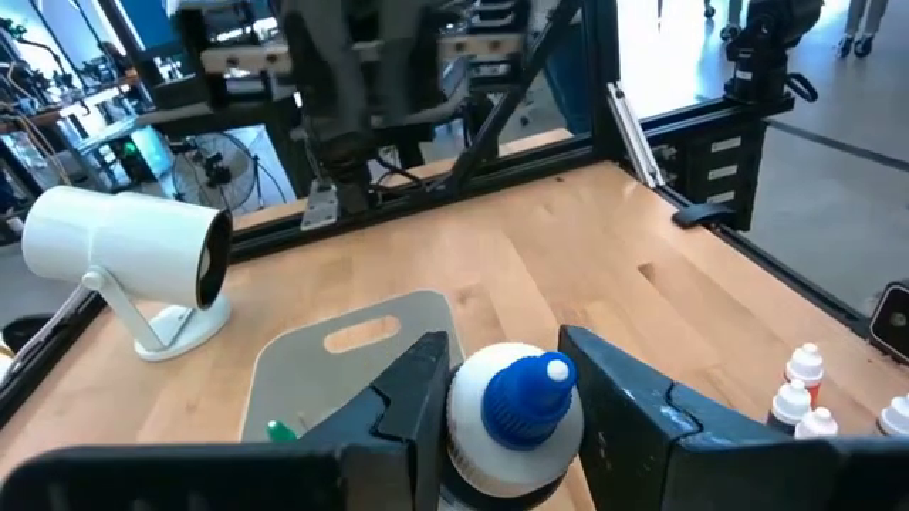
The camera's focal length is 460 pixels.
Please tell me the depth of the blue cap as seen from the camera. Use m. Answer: Roughly 0.08 m.
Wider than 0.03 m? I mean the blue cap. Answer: no
